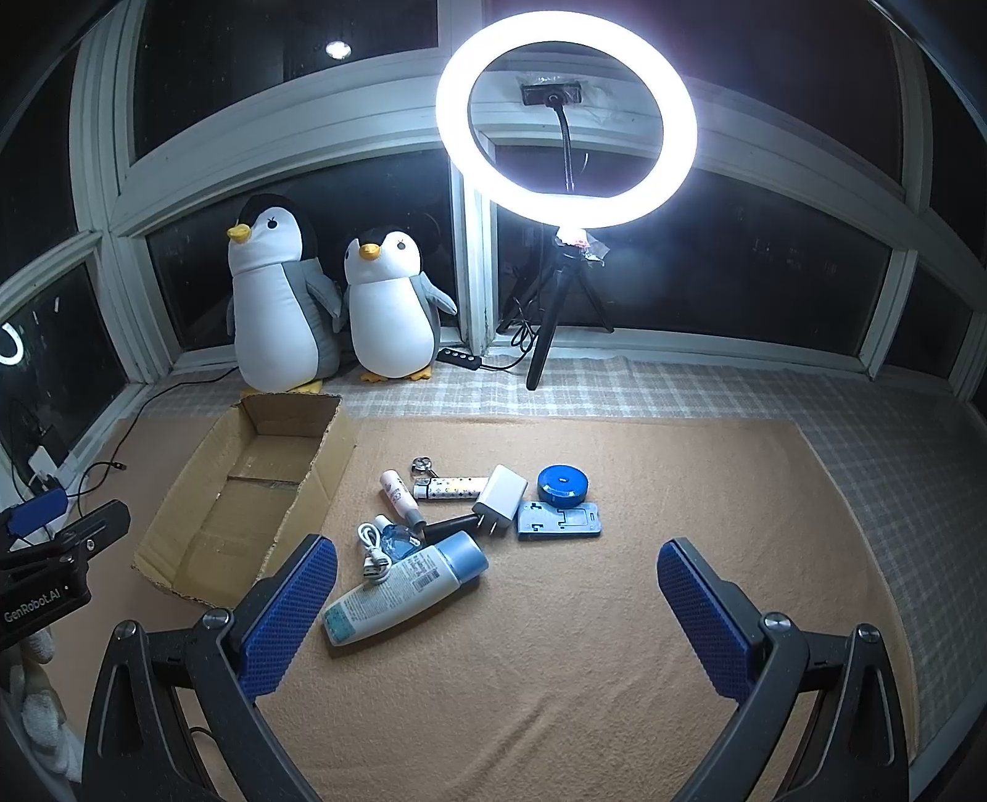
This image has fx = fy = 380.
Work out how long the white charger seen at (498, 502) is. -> 0.062 meters
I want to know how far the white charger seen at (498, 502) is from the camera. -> 0.336 meters
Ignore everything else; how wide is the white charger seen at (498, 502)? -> 0.035 meters
